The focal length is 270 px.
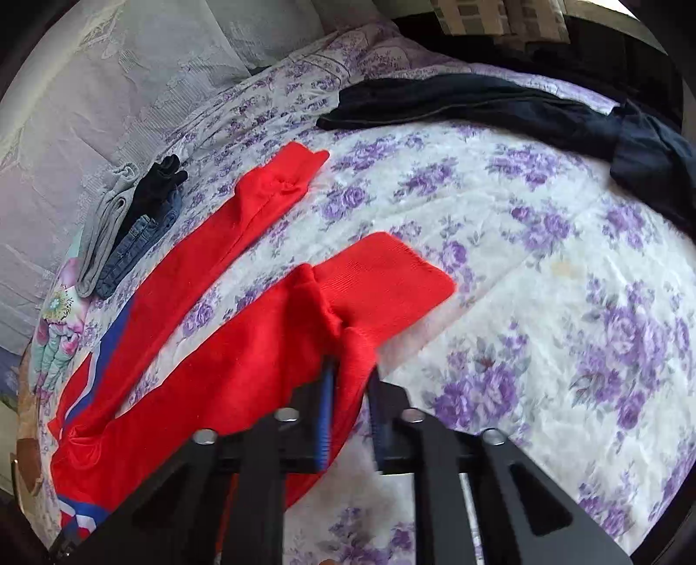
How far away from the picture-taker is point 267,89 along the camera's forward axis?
461mm

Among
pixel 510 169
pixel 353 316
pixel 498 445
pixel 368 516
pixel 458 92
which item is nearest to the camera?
pixel 498 445

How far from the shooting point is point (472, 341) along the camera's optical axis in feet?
0.379

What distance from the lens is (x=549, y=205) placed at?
0.135 meters

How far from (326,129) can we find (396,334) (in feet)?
1.128

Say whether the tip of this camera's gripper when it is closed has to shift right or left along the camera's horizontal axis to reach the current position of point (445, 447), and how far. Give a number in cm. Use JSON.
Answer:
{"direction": "right", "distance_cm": 2.5}

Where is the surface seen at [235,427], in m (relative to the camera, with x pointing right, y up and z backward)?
(-0.059, -0.068, -0.120)

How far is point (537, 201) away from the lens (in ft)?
0.459

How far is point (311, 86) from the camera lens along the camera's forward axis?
1.476ft

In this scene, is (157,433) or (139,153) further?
(139,153)

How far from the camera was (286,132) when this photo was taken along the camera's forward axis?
1.327ft

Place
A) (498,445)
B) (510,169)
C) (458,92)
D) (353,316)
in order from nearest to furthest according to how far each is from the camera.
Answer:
(498,445)
(353,316)
(510,169)
(458,92)

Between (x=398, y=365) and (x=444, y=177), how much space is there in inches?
5.88

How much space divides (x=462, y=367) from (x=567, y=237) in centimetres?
10.4

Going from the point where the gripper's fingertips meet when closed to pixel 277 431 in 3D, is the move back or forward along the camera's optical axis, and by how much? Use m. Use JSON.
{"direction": "back", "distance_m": 0.060}

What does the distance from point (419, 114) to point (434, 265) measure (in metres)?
0.223

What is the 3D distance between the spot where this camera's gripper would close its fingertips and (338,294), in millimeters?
41

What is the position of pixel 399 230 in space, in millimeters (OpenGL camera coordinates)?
(34, 44, -173)

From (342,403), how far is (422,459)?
0.149 ft

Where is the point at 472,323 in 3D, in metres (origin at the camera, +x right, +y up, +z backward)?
(0.060, -0.013, -0.120)

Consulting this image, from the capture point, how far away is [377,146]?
256 millimetres

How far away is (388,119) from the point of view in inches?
10.82

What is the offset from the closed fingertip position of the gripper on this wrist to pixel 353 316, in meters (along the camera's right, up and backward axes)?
(0.001, 0.027, -0.003)

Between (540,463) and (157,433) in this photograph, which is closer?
(540,463)

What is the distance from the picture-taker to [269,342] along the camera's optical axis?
14.3cm

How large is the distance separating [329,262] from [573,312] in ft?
0.459

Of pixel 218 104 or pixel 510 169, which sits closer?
pixel 510 169
